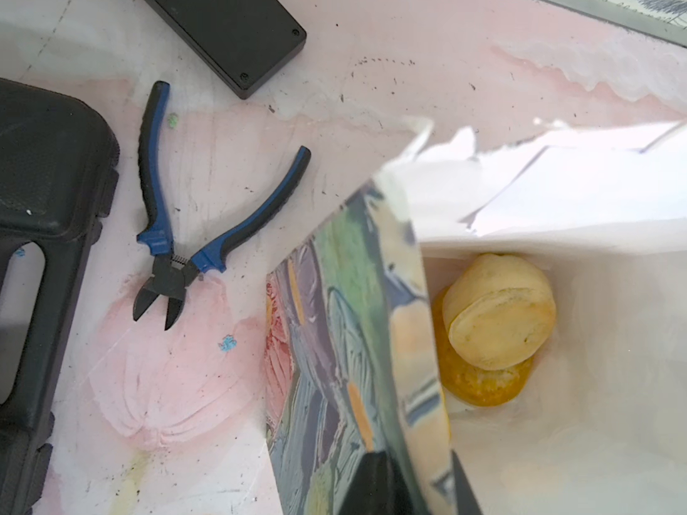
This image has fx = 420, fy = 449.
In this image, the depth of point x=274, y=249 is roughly 12.6 in.
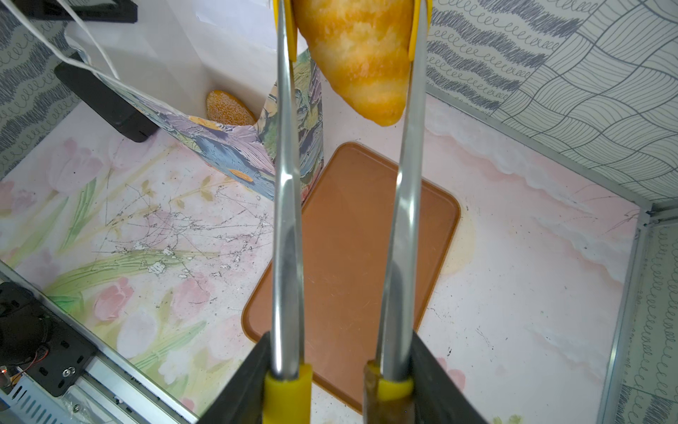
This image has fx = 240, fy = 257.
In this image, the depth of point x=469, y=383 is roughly 15.3 in.
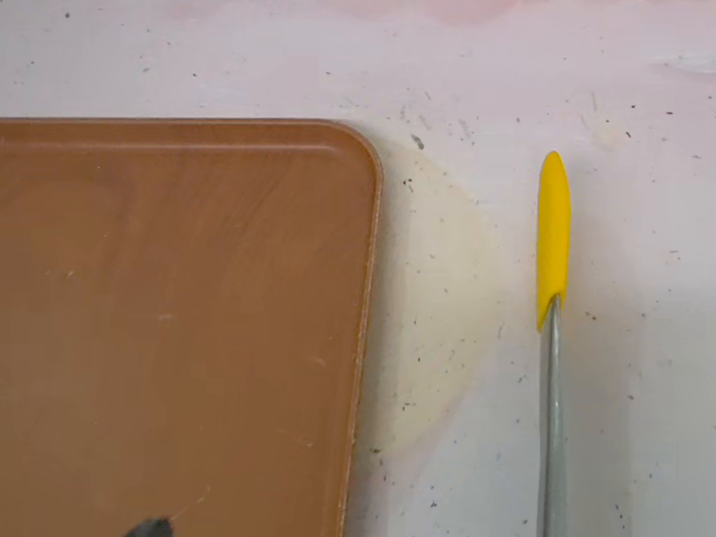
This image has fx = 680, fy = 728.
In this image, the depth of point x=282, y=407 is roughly 10.3 in.
